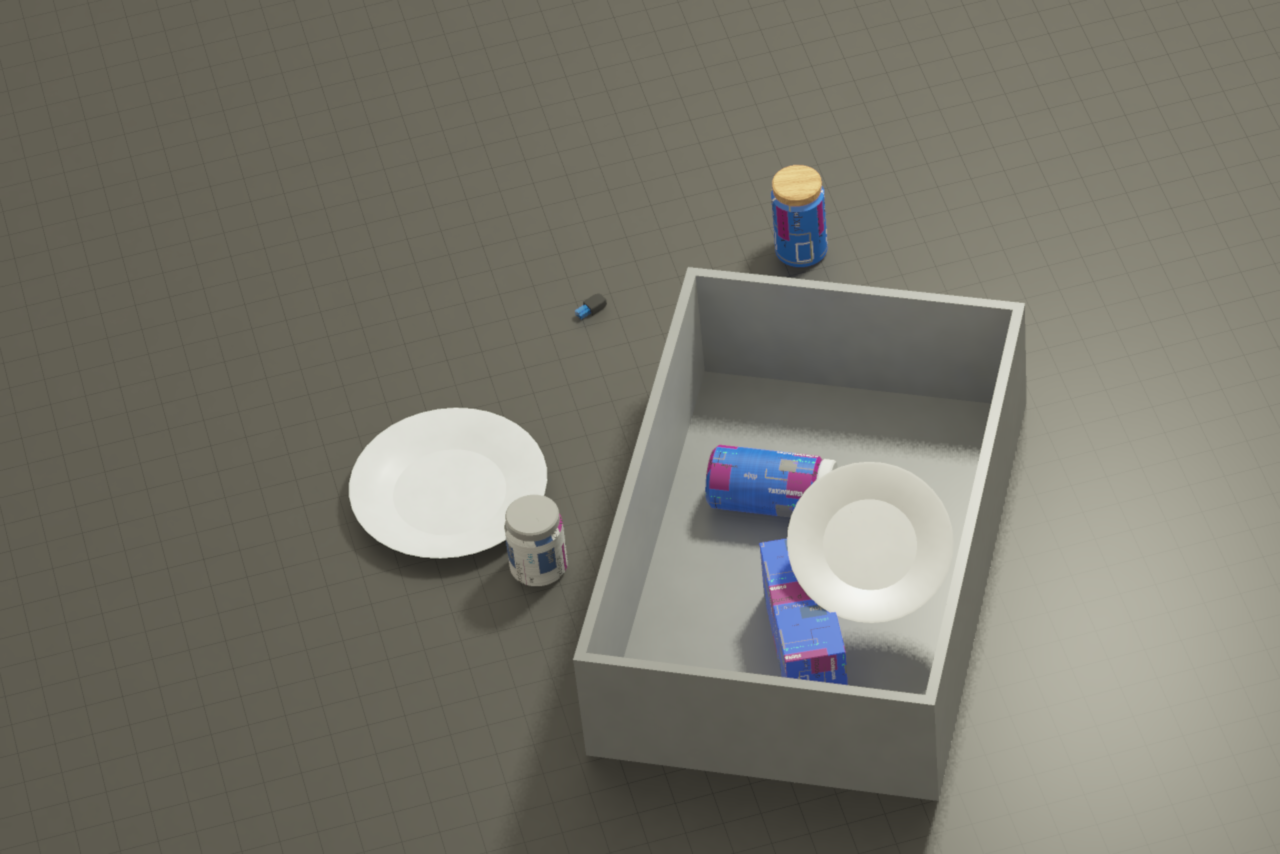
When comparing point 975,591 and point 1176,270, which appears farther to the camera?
point 1176,270

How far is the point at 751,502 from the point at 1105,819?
0.586m

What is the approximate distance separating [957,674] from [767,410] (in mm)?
511

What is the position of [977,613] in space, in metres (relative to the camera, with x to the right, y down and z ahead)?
(0.383, 0.212, 5.244)

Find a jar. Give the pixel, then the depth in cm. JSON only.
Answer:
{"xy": [799, 216], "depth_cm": 558.0}

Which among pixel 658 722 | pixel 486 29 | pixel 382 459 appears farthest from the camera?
pixel 486 29

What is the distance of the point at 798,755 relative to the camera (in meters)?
5.087

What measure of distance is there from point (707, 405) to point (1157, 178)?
0.657 m

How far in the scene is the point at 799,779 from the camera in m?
5.119

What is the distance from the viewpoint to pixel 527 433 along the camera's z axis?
5474mm

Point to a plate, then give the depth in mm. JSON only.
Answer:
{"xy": [870, 542], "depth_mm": 5194}

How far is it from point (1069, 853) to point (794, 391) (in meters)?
0.754

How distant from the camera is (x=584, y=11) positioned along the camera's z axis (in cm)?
598.9

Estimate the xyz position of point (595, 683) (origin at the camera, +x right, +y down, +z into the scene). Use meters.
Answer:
(-0.049, 0.281, 5.070)

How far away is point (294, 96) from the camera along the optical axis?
5.923 m

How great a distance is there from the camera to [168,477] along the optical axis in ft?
18.044

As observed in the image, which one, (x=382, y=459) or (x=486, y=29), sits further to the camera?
(x=486, y=29)

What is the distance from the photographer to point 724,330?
5.482 metres

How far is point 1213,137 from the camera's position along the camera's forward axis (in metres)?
5.749
